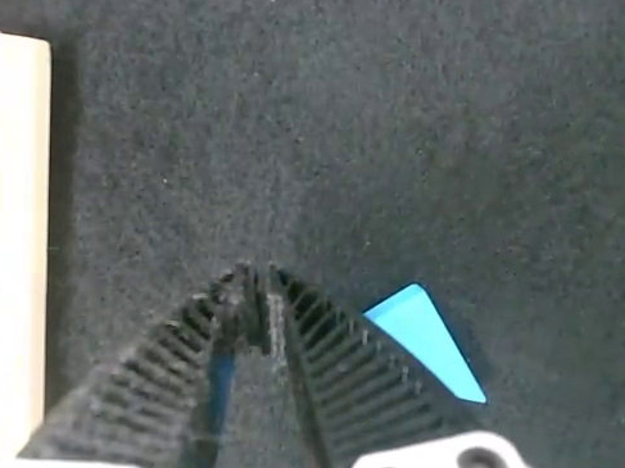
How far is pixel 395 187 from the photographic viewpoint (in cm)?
14.5

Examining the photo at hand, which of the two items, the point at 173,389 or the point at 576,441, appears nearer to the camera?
the point at 173,389

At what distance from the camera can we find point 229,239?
0.478 feet

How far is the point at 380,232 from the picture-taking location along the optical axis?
14.7cm

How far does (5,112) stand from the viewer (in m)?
0.136

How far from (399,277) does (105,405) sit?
0.270 feet

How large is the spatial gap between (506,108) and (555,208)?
2.8 cm

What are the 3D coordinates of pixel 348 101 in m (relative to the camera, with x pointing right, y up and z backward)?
(0.009, 0.032, -0.140)

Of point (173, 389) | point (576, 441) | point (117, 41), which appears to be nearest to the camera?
point (173, 389)

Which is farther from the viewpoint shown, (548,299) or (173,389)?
(548,299)

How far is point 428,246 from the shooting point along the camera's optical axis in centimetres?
14.8

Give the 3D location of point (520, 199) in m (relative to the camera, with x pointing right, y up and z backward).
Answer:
(0.052, 0.009, -0.147)

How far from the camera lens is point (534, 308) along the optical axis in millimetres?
154

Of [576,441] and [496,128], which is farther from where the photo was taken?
[576,441]

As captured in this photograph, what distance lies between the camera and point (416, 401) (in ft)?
0.298

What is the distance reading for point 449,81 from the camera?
0.458 feet

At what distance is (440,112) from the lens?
0.463 ft

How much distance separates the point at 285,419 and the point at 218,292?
56mm

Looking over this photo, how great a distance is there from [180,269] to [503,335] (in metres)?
0.085

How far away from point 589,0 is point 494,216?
0.056 meters

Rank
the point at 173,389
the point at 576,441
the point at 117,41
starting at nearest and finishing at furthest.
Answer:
the point at 173,389 → the point at 117,41 → the point at 576,441

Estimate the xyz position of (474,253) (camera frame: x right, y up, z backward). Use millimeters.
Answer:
(41, -5, -149)

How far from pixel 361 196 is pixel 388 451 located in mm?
75
